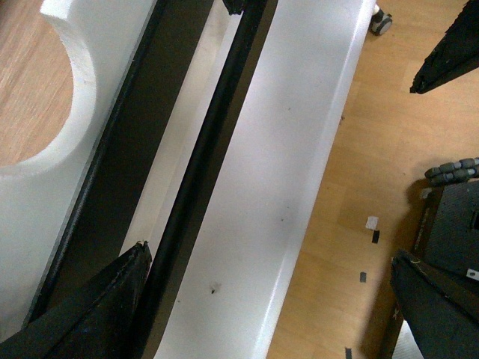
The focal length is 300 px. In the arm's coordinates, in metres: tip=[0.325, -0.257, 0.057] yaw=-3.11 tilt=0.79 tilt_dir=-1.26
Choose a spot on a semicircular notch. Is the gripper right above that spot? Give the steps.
Semicircular notch: pixel (41, 179)
Going straight down, the gripper lands at: (296, 251)
Gap right in the picture ≈ -0.057 m
Gap up in the picture ≈ 0.016 m
Picture right, in the arm's axes = (cos(yaw), sin(yaw)) = (cos(-3.11), sin(-3.11)) = (-1.000, -0.032)
Picture up, in the arm's axes = (-sin(yaw), cos(yaw)) = (0.032, -1.000)
Move = gap right · picture right + gap up · picture up = -0.057 · (-1.000, -0.032) + 0.016 · (0.032, -1.000) = (0.058, -0.014) m
New position = tip + move = (0.325, -0.257) + (0.058, -0.014) = (0.383, -0.271) m
Length of the move = √(0.058² + (-0.014)²) = 0.060 m
Lined up (within 0.02 m)? 0.060 ≥ 0.02, so no
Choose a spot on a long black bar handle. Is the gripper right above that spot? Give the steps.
Long black bar handle: pixel (202, 164)
Going straight down, the gripper lands at: (296, 251)
Gap right in the picture ≈ -0.017 m
Gap up in the picture ≈ 0.024 m
Picture right, in the arm's axes = (cos(yaw), sin(yaw)) = (cos(-3.11), sin(-3.11)) = (-1.000, -0.032)
Picture up, in the arm's axes = (-sin(yaw), cos(yaw)) = (0.032, -1.000)
Move = gap right · picture right + gap up · picture up = -0.017 · (-1.000, -0.032) + 0.024 · (0.032, -1.000) = (0.018, -0.023) m
New position = tip + move = (0.325, -0.257) + (0.018, -0.023) = (0.343, -0.280) m
Length of the move = √(0.018² + (-0.023)²) = 0.029 m
Lined up (within 0.02 m)? 0.029 ≥ 0.02, so no
